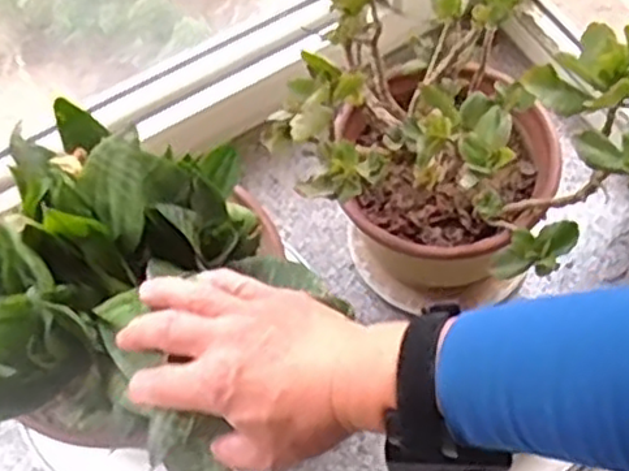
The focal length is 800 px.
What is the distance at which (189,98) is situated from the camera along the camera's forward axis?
803 millimetres

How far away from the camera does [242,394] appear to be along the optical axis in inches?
16.32

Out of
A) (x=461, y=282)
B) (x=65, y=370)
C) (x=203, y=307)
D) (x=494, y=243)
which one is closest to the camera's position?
(x=203, y=307)

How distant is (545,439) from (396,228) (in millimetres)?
310

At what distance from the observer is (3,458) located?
0.715 m

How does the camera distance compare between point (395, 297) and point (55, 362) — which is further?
point (395, 297)

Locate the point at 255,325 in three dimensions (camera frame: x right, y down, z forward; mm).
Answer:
(-30, 48, 437)

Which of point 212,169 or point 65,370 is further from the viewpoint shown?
point 212,169

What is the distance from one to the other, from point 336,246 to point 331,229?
2.0 centimetres

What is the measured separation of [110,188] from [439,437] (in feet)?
0.863

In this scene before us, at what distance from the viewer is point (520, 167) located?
66.1 centimetres

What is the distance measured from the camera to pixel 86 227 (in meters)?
0.521

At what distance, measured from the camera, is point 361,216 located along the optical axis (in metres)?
0.634

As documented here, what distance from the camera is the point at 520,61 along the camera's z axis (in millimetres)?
870

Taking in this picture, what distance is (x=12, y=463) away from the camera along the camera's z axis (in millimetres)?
712

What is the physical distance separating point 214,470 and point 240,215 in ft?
0.663

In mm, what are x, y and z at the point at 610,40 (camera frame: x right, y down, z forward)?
(207, -137, 547)

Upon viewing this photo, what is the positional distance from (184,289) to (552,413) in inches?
9.12

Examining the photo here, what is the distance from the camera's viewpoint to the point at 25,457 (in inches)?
28.10

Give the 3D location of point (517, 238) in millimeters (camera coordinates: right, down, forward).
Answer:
(146, 2, 567)

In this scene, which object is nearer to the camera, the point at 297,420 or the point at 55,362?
the point at 297,420

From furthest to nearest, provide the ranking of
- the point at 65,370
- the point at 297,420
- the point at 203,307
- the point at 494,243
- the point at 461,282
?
the point at 461,282
the point at 494,243
the point at 65,370
the point at 203,307
the point at 297,420

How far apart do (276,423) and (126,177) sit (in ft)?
0.609
